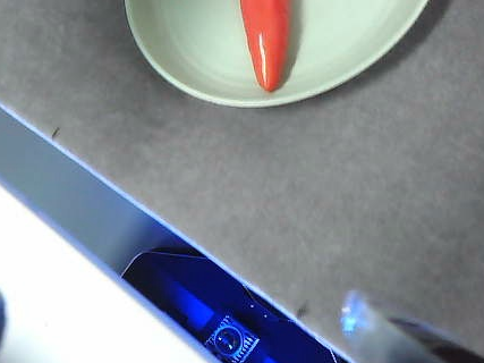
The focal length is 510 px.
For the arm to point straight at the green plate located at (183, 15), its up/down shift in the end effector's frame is 7 cm up.
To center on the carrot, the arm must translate right.
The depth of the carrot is 31 cm.
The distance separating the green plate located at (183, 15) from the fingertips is 28 cm.
